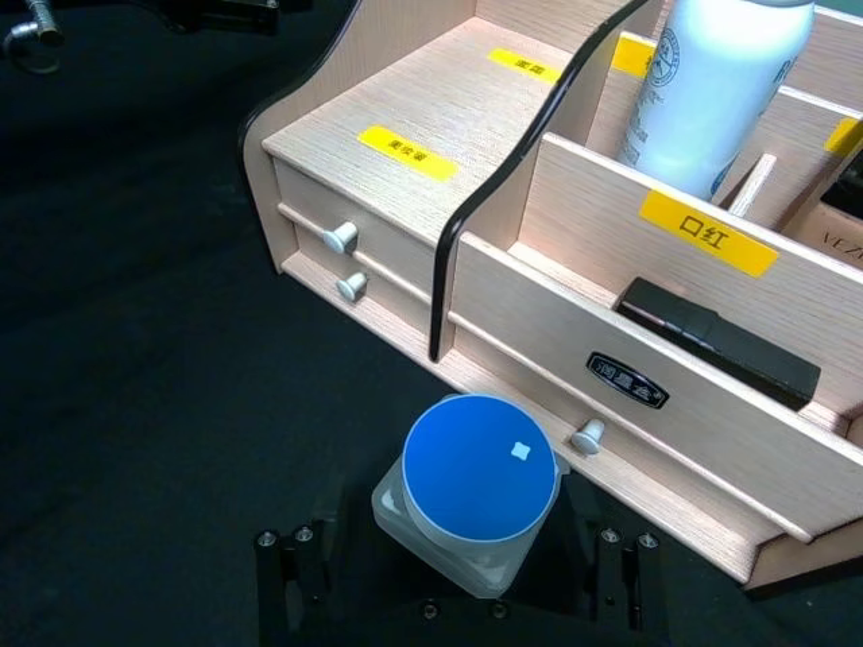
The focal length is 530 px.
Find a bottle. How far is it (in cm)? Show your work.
Position in the image: (726, 53)
Opposite edges: (655, 53), (767, 105)
Span in the image = √((767 − 655)² + (105 − 53)²) = 123 px
True span ≈ 4.2 cm
Depth = focal length × true span / span in the image = 530 × 4.2 / 123 = 18.1 cm
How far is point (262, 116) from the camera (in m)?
0.235
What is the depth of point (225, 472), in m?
0.233
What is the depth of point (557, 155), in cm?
21.6
